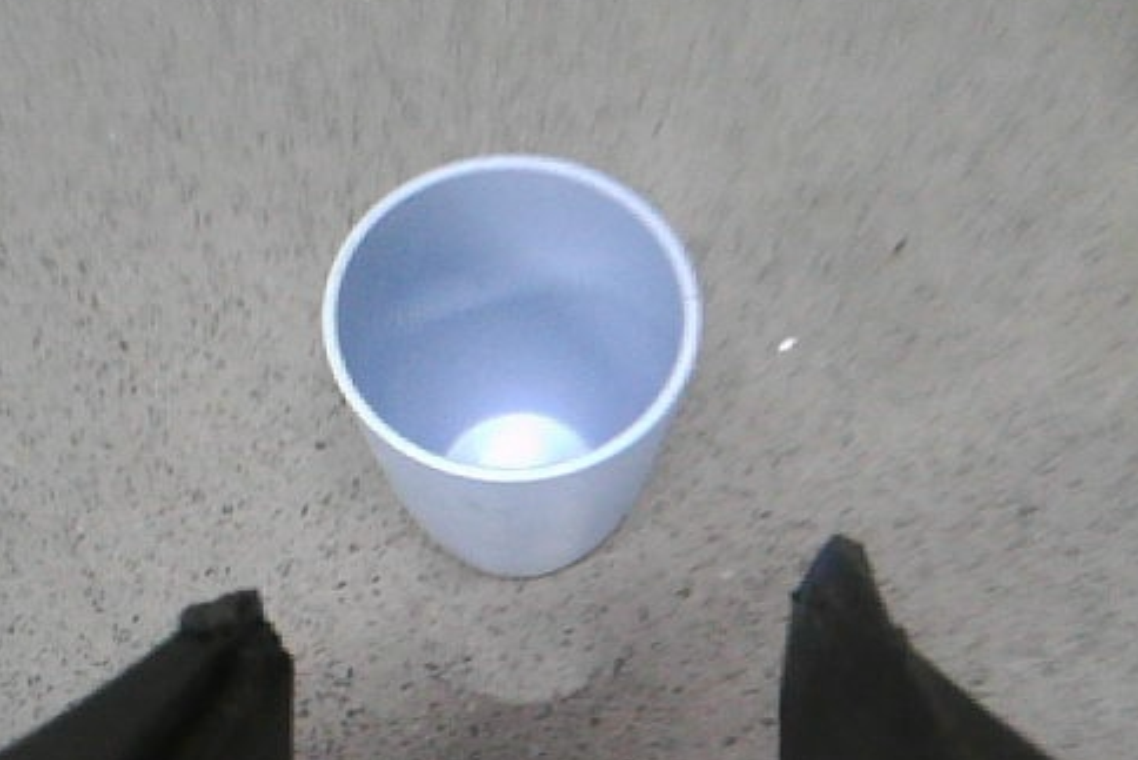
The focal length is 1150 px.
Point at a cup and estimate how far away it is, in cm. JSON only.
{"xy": [513, 318], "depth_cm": 30.7}
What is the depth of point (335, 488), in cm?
33.7
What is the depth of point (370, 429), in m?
0.229
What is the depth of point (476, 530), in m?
0.274
